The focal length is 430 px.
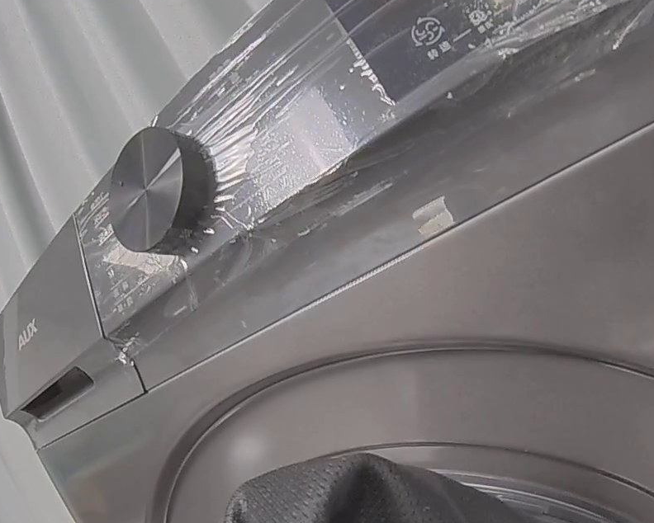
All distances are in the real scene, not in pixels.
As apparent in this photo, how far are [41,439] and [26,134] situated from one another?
1.06 m

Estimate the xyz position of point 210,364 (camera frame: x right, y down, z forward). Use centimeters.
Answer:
(-5.8, 5.1, 20.4)

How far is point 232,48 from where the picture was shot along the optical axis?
183 mm

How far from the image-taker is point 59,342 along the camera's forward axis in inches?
9.79

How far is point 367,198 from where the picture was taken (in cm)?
16.0

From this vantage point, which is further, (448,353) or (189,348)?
(189,348)

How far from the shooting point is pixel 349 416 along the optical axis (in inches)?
7.41

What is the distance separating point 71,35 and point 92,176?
1.313ft

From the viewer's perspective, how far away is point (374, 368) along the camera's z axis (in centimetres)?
17.7

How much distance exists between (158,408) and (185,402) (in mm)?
24

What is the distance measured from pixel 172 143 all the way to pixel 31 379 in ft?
0.75

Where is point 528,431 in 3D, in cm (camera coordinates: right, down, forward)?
(8.2, 6.5, 15.7)

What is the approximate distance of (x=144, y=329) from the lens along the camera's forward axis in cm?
21.5

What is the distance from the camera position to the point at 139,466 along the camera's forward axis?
247 millimetres

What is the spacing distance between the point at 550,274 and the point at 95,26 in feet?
3.68

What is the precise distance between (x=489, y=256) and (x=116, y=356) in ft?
0.68

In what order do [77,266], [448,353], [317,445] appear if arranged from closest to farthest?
[448,353]
[317,445]
[77,266]

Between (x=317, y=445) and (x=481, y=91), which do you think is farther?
(x=317, y=445)

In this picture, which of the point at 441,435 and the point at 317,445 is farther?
the point at 317,445

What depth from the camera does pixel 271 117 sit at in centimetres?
17.1

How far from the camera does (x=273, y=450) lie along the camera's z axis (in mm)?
209

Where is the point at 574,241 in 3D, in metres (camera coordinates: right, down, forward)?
(0.083, -0.009, 0.137)

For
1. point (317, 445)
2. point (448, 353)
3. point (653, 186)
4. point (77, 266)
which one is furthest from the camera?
point (77, 266)
